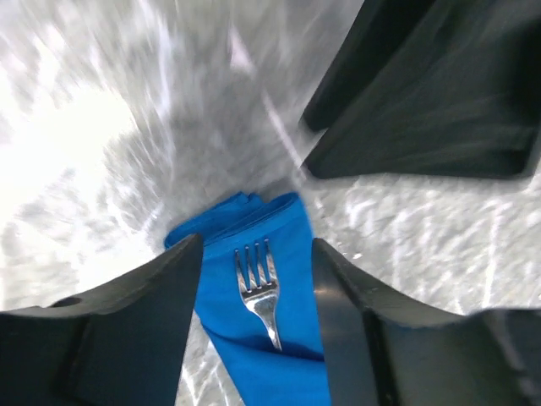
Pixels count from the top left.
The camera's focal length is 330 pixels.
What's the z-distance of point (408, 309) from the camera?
Around 7.3cm

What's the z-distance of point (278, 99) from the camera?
Around 20.0cm

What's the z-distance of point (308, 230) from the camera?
Around 21.7cm

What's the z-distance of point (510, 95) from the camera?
Around 9.6cm

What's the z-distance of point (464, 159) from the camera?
Around 12.2cm

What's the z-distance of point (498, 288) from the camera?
Around 31.7cm

